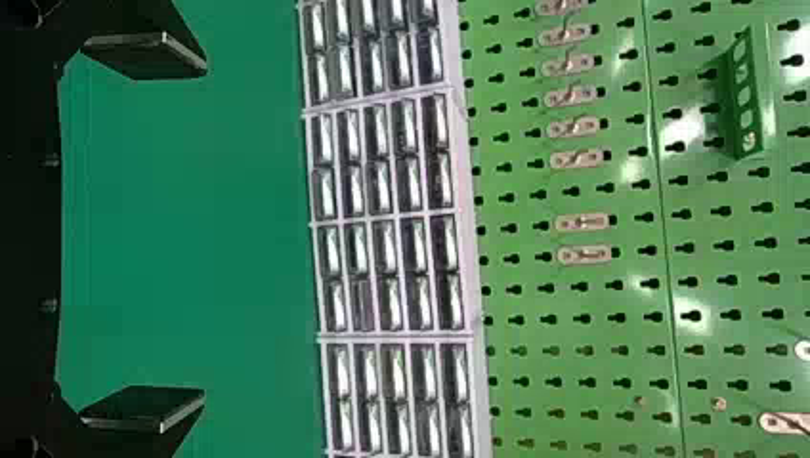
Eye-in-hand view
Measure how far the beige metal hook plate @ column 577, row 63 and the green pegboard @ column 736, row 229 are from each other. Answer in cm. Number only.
33.5
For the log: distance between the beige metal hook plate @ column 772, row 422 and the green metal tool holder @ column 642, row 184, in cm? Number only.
37.4
